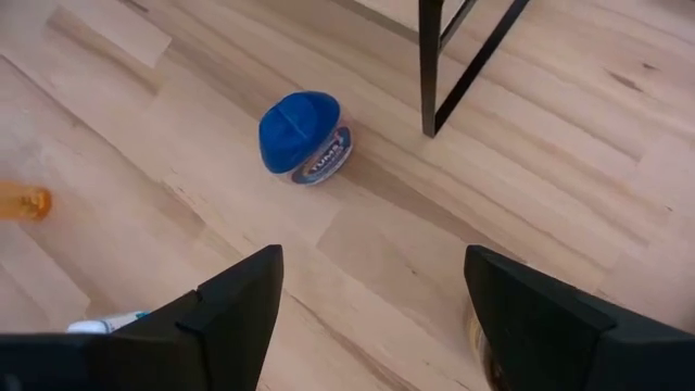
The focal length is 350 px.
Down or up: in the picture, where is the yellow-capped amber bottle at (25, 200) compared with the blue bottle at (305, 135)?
down
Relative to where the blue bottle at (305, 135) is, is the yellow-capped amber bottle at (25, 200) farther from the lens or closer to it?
farther
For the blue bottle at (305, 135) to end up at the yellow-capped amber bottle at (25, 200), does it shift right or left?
left
